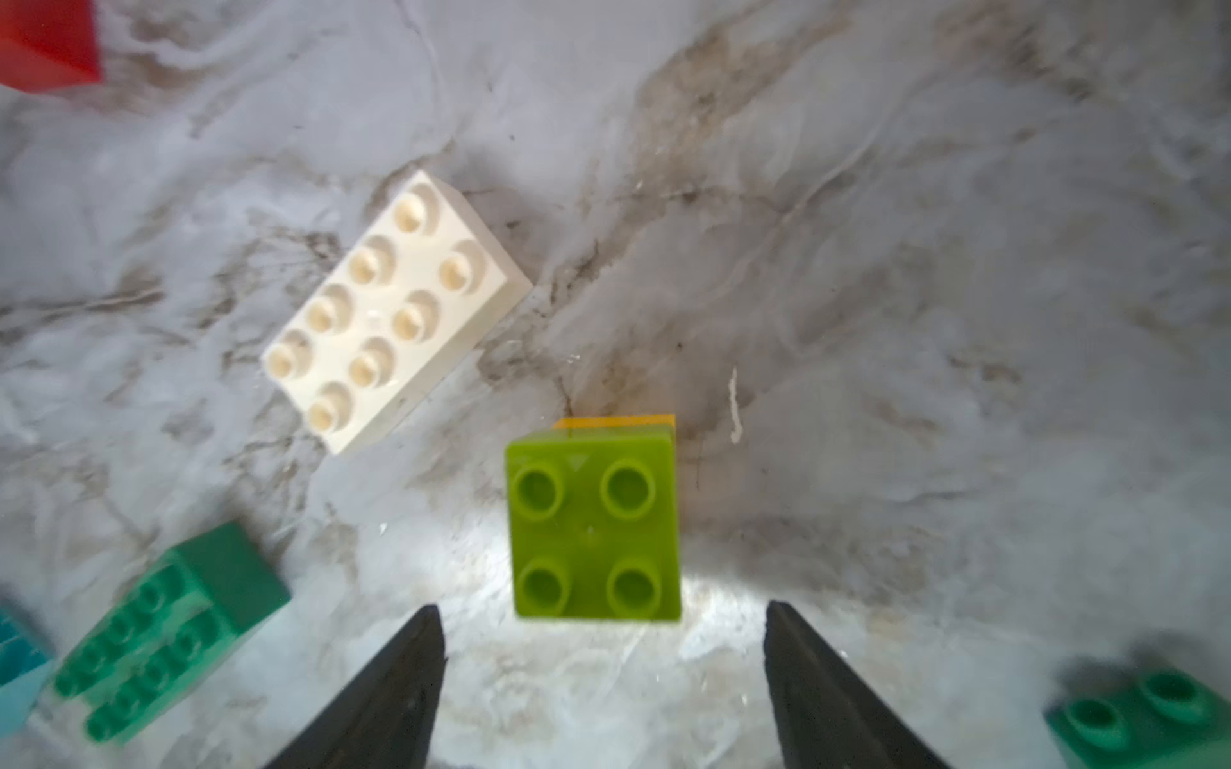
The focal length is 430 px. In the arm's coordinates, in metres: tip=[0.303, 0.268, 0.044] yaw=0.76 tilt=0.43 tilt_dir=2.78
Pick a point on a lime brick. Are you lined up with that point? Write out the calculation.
Lime brick: at (592, 526)
Where the gripper would land: (627, 567)
Error right in the image ≈ 0.000 m
Error up in the image ≈ 0.028 m
Image right, in the arm's axes = (cos(yaw), sin(yaw)) = (cos(0.76), sin(0.76)) = (0.725, 0.689)
Image up, in the arm's axes = (-sin(yaw), cos(yaw)) = (-0.689, 0.725)
Move = error right * image right + error up * image up = 0.000 * (0.725, 0.689) + 0.028 * (-0.689, 0.725) = (-0.019, 0.020) m
Target = tip + move = (0.303, 0.268) + (-0.019, 0.020) = (0.284, 0.288) m
Distance to move = sqrt((-0.019)^2 + 0.020^2) = 0.028 m
Lined up (within 0.02 m)? 0.028 >= 0.02, so no
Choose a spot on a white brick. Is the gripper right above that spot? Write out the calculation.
White brick: at (393, 312)
Where the gripper would land: (627, 567)
Error right in the image ≈ -0.052 m
Error up in the image ≈ 0.064 m
Image right, in the arm's axes = (cos(yaw), sin(yaw)) = (cos(0.76), sin(0.76)) = (0.725, 0.689)
Image up, in the arm's axes = (-sin(yaw), cos(yaw)) = (-0.689, 0.725)
Move = error right * image right + error up * image up = -0.052 * (0.725, 0.689) + 0.064 * (-0.689, 0.725) = (-0.082, 0.011) m
Target = tip + move = (0.303, 0.268) + (-0.082, 0.011) = (0.221, 0.279) m
Distance to move = sqrt((-0.082)^2 + 0.011^2) = 0.083 m
Lined up (within 0.02 m)? 0.083 >= 0.02, so no
